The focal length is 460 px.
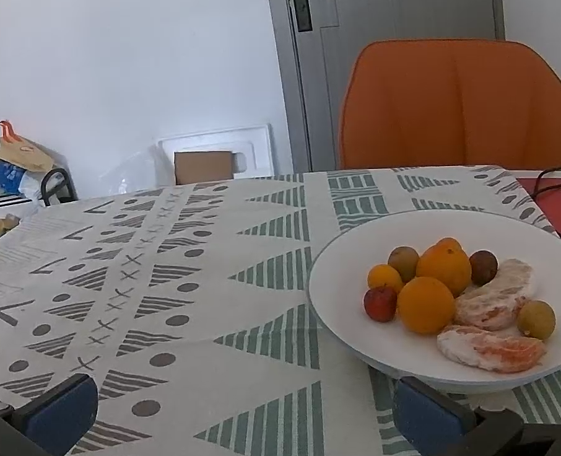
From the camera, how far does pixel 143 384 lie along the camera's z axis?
0.284 m

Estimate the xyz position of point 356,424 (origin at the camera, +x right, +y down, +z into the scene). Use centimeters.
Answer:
(4.3, 10.6, 23.5)

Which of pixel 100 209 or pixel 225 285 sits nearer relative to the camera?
pixel 225 285

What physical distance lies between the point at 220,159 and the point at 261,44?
479 millimetres

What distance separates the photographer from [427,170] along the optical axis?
0.574 m

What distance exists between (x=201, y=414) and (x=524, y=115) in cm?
77.4

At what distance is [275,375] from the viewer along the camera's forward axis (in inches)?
10.97

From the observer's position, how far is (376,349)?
270mm

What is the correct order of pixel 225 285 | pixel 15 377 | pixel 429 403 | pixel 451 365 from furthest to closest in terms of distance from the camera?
pixel 225 285
pixel 15 377
pixel 451 365
pixel 429 403

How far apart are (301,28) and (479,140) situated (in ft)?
3.400

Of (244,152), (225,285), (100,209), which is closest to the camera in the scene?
(225,285)

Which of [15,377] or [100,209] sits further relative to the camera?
[100,209]

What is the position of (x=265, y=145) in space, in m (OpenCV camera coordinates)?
(-0.054, -0.324, 1.795)

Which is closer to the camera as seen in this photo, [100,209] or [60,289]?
[60,289]

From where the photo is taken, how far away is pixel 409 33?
1574mm

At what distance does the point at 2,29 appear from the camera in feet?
5.457

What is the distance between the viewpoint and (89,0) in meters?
1.611

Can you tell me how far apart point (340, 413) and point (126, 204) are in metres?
0.453

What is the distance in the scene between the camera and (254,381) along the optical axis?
276 mm

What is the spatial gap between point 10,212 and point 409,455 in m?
2.036

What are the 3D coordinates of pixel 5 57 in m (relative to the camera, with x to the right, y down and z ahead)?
(-1.212, -0.802, 1.720)

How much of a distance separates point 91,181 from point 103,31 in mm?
672

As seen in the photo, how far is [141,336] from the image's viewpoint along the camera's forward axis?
33.2cm
